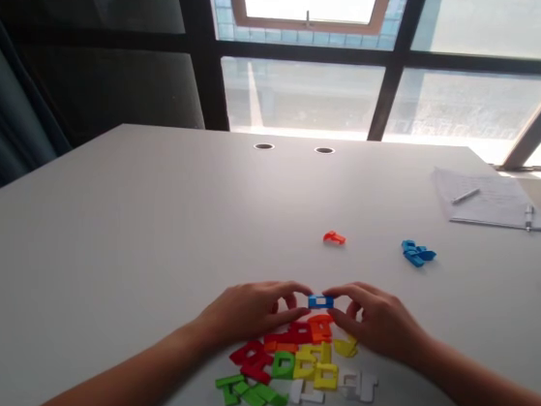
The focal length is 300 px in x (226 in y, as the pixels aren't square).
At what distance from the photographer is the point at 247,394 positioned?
28.1cm

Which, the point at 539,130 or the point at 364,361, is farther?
the point at 539,130

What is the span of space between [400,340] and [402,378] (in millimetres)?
59

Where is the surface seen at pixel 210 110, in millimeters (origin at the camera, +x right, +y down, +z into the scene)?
(-285, -591, 1657)

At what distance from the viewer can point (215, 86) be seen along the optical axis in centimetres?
154.6

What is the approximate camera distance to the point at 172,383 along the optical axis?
0.291 meters

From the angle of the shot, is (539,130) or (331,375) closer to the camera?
(331,375)

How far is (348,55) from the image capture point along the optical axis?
138.2 cm

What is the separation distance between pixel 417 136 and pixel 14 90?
1.826 metres

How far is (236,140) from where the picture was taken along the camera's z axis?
40.42 inches

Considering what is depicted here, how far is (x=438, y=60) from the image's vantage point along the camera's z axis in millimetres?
1375

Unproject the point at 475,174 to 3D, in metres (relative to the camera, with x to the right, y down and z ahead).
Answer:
(0.575, -0.108, 0.818)

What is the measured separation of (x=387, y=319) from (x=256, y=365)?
170 mm

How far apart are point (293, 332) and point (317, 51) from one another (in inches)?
58.26

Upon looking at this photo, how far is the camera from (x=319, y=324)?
37.1 centimetres

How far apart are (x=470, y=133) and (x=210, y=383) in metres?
1.851

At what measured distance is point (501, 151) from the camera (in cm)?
163.5

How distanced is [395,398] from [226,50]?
1.616 metres

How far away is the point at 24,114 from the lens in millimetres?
1565

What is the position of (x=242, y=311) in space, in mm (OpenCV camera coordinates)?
(-34, 170, 340)
